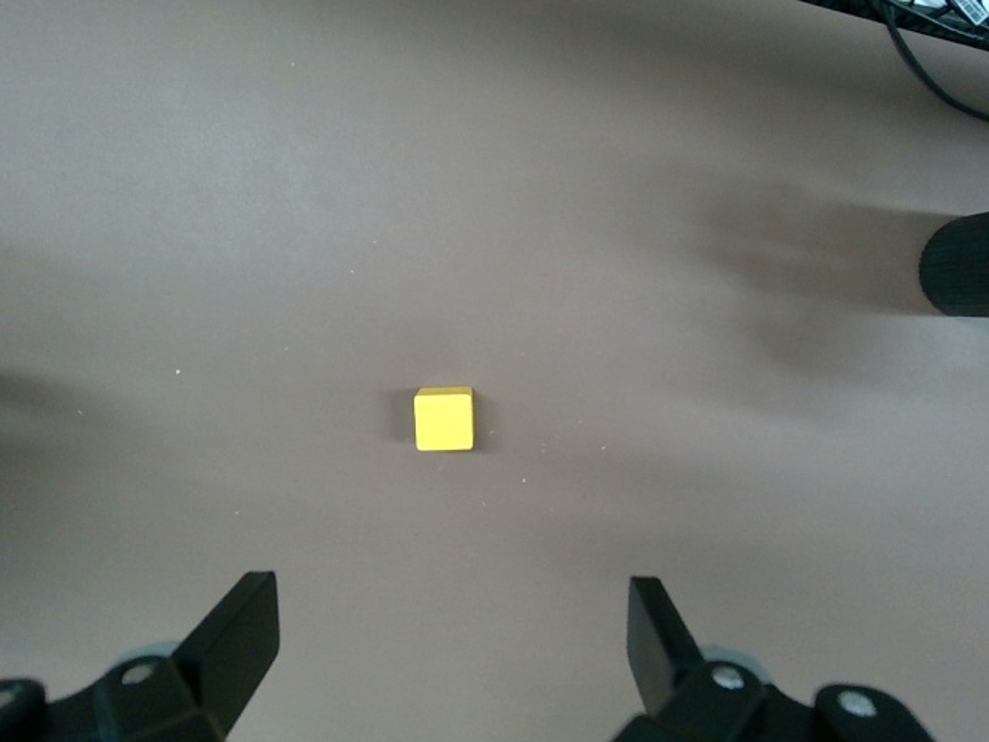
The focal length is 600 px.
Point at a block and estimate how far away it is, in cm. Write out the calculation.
Location: (444, 408)
Endpoints: (442, 389), (445, 450)
Span in the image = √((445 − 442)² + (450 − 389)²) = 61 px
Physical span ≈ 5.5 cm
Distance from the camera = focal length × physical span / span in the image = 600 × 5.5 / 61 = 54.1 cm
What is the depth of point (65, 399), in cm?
56.4
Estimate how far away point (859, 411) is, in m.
0.587
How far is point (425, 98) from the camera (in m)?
0.539
